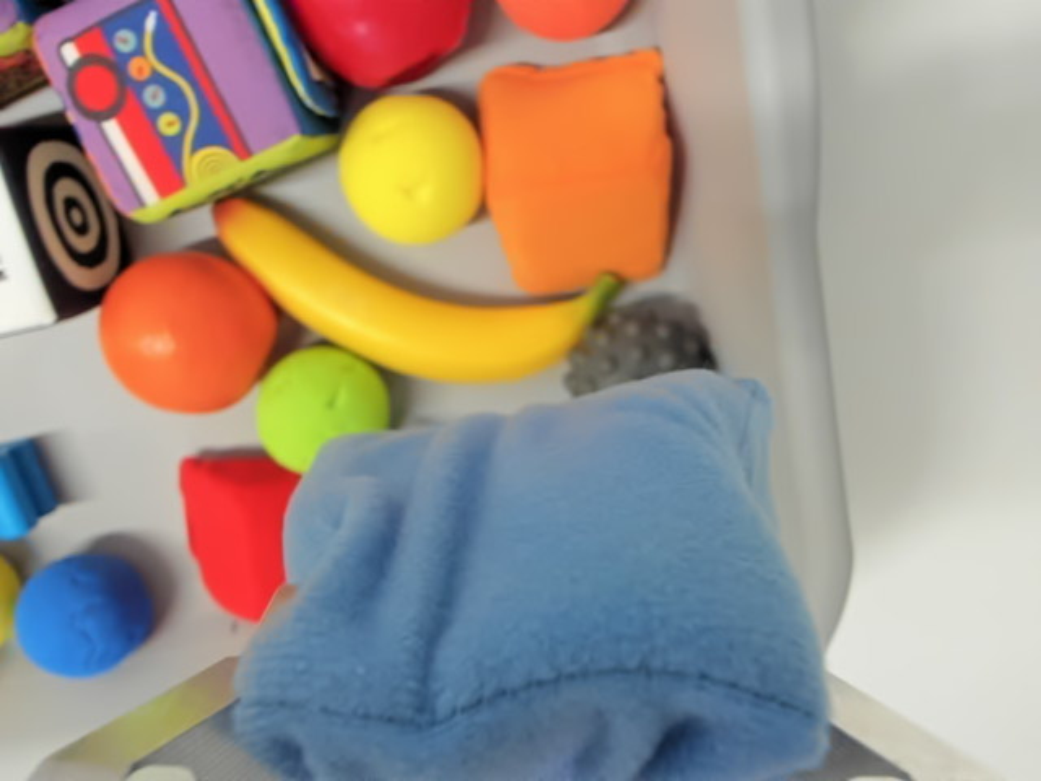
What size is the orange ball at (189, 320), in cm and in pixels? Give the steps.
Actual size: about 6.6 cm
Edge pixels: (149, 402), (220, 259)
Size in the image = sqrt((220 - 149)^2 + (402 - 259)^2) = 160 px
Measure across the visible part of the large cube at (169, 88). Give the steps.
Actual size: about 8.5 cm
Edge pixels: (78, 129), (295, 34)
Size in the image = sqrt((295 - 78)^2 + (129 - 34)^2) = 237 px
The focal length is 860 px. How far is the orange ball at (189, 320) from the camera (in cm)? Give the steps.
Depth = focal length * actual size / size in the image = 860 * 6.6 / 160 = 35.5 cm
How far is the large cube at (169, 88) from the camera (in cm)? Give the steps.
Depth = focal length * actual size / size in the image = 860 * 8.5 / 237 = 30.8 cm
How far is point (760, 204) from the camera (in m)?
0.281
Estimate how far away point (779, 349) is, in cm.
29.2
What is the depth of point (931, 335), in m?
0.422
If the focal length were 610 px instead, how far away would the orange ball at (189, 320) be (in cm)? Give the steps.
Depth = focal length * actual size / size in the image = 610 * 6.6 / 160 = 25.2 cm
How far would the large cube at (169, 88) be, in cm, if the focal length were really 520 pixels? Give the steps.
Depth = focal length * actual size / size in the image = 520 * 8.5 / 237 = 18.6 cm
